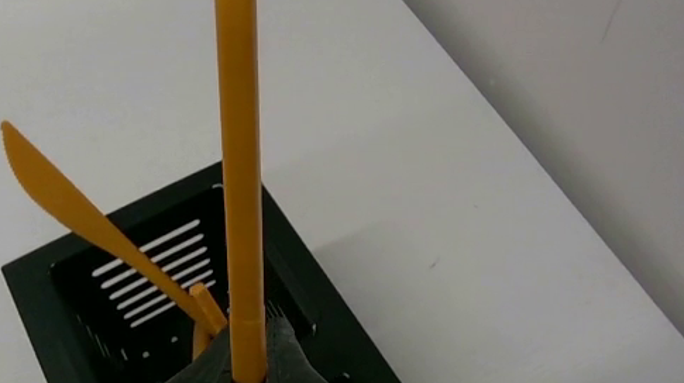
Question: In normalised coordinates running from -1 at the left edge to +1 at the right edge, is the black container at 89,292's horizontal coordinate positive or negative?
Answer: Negative.

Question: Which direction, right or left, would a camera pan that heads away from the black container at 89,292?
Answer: Right.

